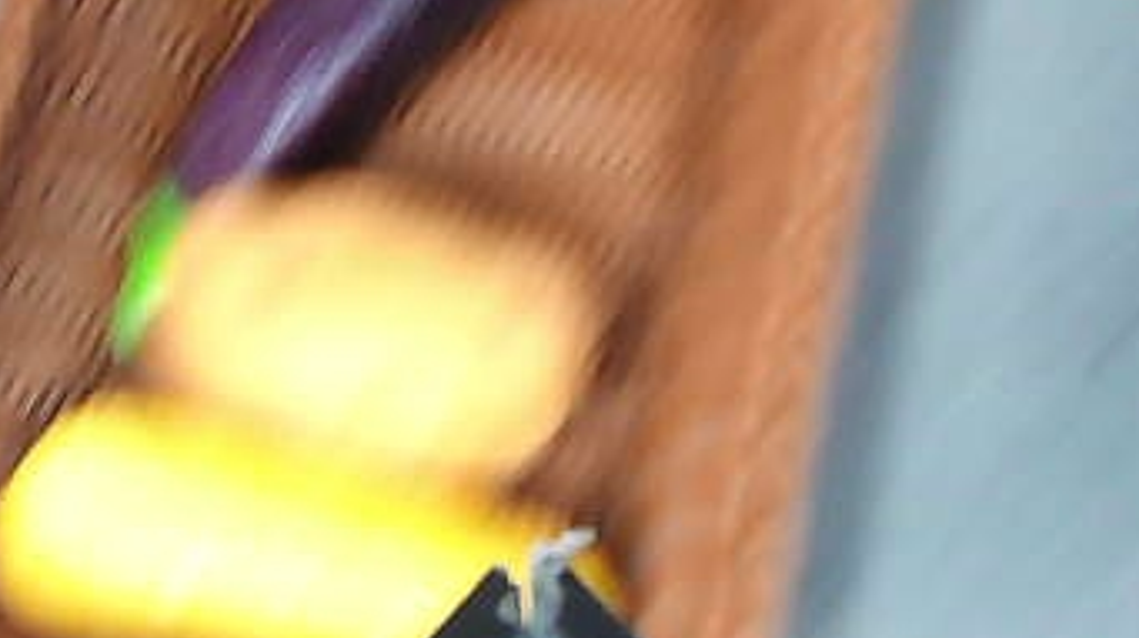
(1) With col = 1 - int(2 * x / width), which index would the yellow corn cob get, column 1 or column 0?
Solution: Column 1
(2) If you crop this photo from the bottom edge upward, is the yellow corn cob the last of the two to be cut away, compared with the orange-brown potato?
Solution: No
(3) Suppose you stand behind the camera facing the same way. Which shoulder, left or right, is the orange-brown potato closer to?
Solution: Left
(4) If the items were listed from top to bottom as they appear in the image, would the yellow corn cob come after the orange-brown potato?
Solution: Yes
